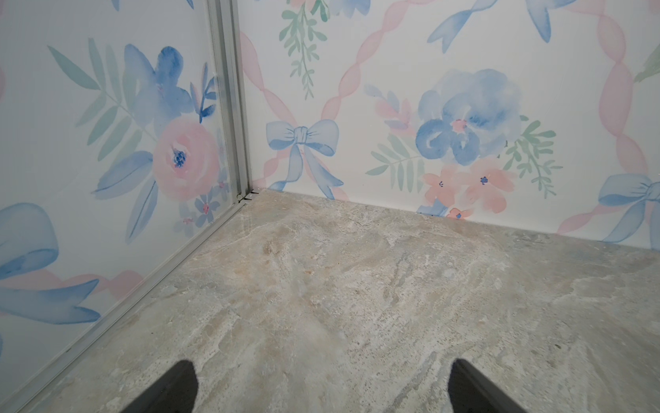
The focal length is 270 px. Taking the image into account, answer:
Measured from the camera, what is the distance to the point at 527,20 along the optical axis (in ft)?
1.245

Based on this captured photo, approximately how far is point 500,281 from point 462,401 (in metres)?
0.299

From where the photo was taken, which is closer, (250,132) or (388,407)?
(388,407)

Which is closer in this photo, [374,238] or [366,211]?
[374,238]

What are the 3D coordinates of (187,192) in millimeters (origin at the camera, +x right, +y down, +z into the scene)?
(-228, -20, 420)

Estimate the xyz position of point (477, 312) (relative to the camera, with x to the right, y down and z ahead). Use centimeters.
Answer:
(15.7, 10.7, 28.3)

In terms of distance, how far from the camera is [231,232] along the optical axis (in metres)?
0.387

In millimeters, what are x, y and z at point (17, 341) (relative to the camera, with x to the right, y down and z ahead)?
(-281, 113, 225)

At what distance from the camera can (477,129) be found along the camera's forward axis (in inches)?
17.40

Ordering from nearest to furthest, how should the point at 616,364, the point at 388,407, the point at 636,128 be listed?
the point at 388,407 → the point at 616,364 → the point at 636,128

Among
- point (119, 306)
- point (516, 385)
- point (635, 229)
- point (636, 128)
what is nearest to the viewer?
point (516, 385)

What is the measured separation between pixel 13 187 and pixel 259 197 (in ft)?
0.995

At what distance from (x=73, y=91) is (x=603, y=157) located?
68.6cm

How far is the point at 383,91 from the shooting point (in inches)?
17.70

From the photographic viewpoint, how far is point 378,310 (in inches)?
10.98

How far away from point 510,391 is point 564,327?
0.114m

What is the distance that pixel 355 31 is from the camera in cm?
42.5

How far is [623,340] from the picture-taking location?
26.4 cm

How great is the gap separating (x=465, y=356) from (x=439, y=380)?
0.126ft

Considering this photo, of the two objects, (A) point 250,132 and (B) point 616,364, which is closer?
(B) point 616,364

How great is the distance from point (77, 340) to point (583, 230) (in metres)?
0.731

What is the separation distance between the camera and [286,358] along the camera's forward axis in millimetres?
226

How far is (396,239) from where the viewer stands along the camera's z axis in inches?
15.52
